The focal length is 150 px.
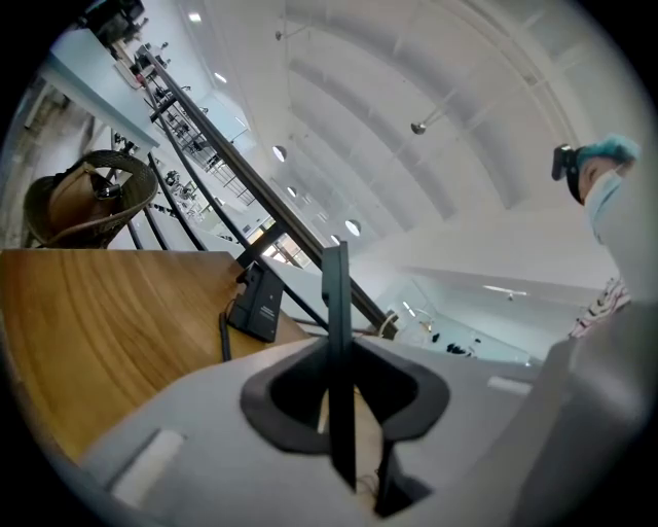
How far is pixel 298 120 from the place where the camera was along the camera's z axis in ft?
12.728

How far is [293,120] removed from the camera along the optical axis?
3.965 meters

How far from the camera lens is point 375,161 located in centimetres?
361.8

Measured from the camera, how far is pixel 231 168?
627 millimetres

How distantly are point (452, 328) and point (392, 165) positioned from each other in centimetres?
449.7

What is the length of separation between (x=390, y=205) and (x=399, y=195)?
578 millimetres

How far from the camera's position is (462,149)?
1.843 metres

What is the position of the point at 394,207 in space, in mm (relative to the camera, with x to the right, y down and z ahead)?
(1818, -1693, 4441)

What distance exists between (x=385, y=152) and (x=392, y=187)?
3.283ft

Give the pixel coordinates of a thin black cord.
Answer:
[222,336]

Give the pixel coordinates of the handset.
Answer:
(258, 306)

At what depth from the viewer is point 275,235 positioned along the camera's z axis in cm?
67.7

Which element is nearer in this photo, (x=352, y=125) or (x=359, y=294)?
(x=359, y=294)

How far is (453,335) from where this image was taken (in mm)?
3201

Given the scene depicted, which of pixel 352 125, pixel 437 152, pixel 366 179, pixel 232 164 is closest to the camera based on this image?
pixel 232 164

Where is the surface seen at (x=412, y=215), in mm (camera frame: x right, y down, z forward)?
(2246, -1358, 4112)

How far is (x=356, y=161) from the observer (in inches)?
161.06

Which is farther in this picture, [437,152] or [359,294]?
[437,152]

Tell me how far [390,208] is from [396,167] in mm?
1445
